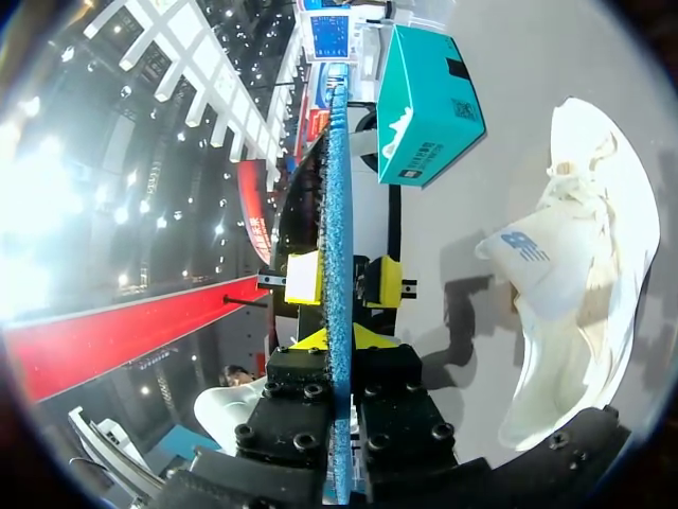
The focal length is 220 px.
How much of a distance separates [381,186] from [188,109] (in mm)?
5056

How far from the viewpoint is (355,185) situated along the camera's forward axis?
2.657 m

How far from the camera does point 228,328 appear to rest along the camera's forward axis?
5420mm

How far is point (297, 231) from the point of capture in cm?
273.7

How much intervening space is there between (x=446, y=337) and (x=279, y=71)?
27.919 ft

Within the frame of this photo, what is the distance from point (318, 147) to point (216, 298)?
188.42 inches

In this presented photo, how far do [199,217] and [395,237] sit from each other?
4763mm

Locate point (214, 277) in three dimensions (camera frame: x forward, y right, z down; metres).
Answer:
(5.327, -3.486, 0.904)

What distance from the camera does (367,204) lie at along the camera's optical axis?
265.0cm

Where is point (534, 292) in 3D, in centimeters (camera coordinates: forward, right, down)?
(7.2, 8.6, 2.2)

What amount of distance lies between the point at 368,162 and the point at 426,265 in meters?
2.314

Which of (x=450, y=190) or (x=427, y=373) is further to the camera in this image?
(x=427, y=373)

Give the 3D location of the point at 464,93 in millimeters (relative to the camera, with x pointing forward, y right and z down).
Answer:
(296, 219, -271)

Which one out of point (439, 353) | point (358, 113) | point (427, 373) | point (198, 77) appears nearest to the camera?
point (439, 353)

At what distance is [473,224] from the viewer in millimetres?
369

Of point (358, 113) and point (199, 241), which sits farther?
point (199, 241)

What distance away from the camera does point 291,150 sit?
6.181 meters

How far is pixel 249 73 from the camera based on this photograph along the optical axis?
5313mm

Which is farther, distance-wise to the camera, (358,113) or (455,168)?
(358,113)

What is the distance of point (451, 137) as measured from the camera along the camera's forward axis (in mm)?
342

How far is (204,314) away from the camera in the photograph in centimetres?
470.9

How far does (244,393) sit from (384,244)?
2.377 meters

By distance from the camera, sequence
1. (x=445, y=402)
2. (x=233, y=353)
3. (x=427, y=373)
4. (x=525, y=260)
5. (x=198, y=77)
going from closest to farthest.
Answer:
(x=525, y=260) → (x=445, y=402) → (x=427, y=373) → (x=198, y=77) → (x=233, y=353)
